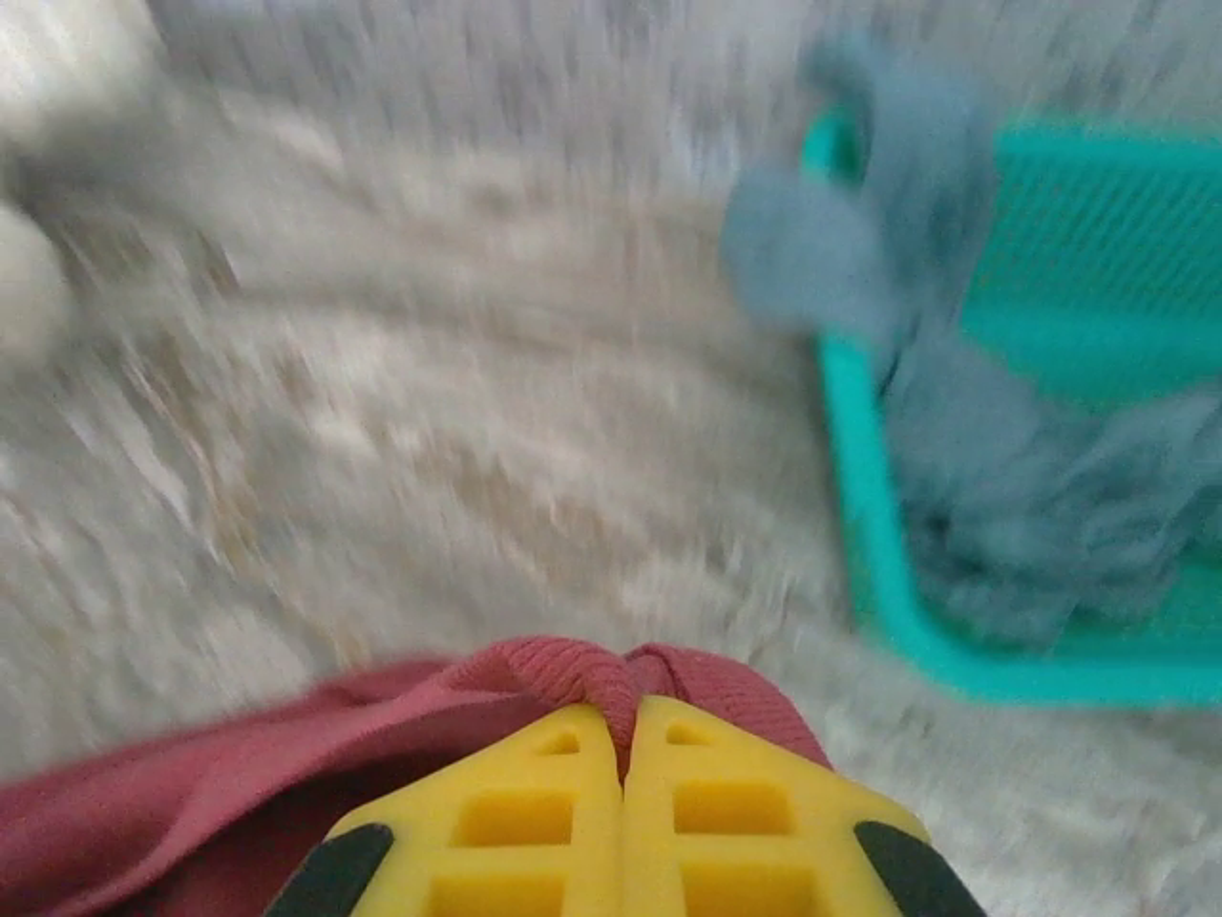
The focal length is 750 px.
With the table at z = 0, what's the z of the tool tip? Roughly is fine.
23 cm
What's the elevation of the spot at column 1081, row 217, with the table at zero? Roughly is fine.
7 cm
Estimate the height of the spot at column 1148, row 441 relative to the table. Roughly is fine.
7 cm
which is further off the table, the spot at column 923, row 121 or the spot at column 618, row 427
the spot at column 923, row 121
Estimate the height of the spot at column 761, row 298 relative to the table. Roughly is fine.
9 cm
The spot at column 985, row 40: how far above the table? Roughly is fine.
12 cm
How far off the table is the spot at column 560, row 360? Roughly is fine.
0 cm
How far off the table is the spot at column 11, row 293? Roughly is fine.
8 cm
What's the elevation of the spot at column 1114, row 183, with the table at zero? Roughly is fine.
9 cm
